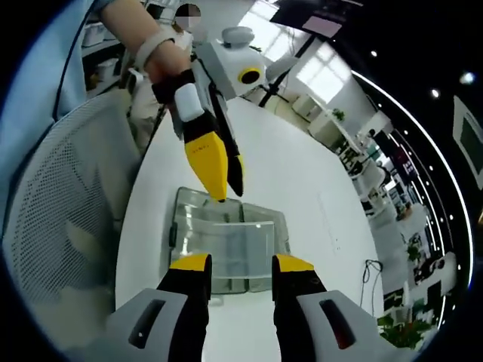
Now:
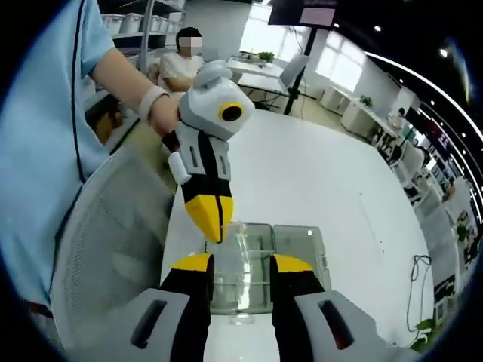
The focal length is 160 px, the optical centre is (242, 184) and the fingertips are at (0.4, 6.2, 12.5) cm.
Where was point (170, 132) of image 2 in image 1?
[182, 72]
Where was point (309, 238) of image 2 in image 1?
[274, 222]
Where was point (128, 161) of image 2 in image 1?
[111, 106]
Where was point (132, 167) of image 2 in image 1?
[110, 116]
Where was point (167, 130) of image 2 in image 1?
[176, 70]
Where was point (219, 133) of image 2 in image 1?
[226, 91]
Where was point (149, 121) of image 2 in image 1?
[147, 63]
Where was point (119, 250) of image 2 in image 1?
[75, 215]
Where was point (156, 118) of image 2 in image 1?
[160, 59]
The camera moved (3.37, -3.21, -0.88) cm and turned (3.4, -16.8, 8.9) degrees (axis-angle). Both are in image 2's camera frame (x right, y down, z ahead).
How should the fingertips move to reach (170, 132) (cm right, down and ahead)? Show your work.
In image 1: (182, 72)
Lens distortion: too large to triangulate
Estimated depth ~ 15.6 cm
Right of the camera ~ -7.8 cm
Down from the camera ~ -5.7 cm
From the fingertips = (right, down, depth) - fingertips = (-7.8, -5.7, 15.6) - (0.4, 6.2, 12.5) = (-8.2, -11.9, 3.1) cm
Would the fingertips close on that exact spot? no
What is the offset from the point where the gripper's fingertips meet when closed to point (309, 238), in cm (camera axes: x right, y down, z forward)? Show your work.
In image 1: (274, 222)
Lens distortion: too large to triangulate
Estimated depth ~ 29.7 cm
Right of the camera ~ 14.1 cm
Down from the camera ~ 11.3 cm
From the fingertips = (right, down, depth) - fingertips = (14.1, 11.3, 29.7) - (0.4, 6.2, 12.5) = (13.7, 5.1, 17.2) cm
Would the fingertips close on that exact spot? no
